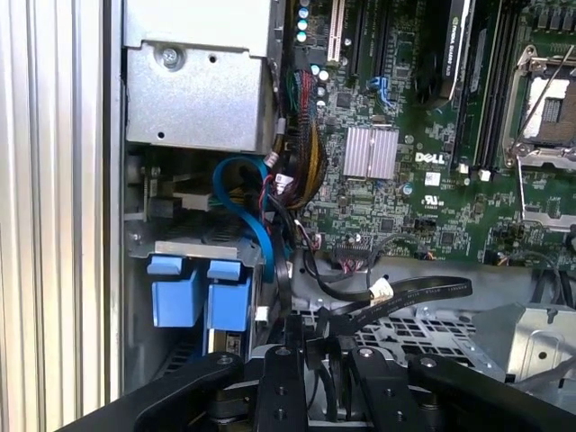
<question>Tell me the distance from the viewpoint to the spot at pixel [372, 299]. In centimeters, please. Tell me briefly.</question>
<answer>21.0 cm.</answer>
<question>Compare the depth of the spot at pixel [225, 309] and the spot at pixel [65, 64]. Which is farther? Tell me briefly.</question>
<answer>The spot at pixel [65, 64] is more distant.</answer>
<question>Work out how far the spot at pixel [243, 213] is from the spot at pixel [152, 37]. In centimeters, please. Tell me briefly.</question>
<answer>About 11.7 cm.</answer>
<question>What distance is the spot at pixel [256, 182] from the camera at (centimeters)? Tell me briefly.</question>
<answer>Somewhere near 25.1 cm.</answer>
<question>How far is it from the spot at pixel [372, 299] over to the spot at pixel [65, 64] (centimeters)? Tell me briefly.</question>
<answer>33.3 cm or so.</answer>
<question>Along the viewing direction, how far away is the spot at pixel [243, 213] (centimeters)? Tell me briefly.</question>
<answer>About 24.0 cm from the camera.</answer>
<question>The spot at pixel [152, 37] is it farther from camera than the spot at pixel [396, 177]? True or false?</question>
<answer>False.</answer>
